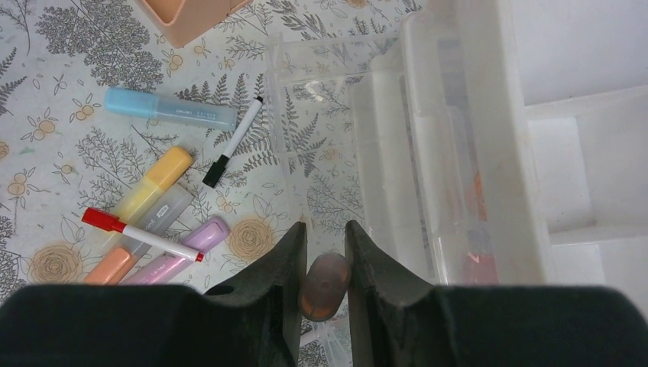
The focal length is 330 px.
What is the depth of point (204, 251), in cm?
30.8
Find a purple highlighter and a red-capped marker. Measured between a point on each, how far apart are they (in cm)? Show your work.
Purple highlighter: at (210, 233), depth: about 30.7 cm
Red-capped marker: at (98, 218), depth: about 28.0 cm
Offset in the image plane: about 8.9 cm
Depth offset = 30.7 - 28.0 = 2.7 cm
Straight-line distance = sqrt(offset in the image plane^2 + depth offset^2) = sqrt(8.9^2 + 2.7^2) = 9.3 cm
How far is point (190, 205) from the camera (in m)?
0.323
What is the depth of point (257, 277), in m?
0.083
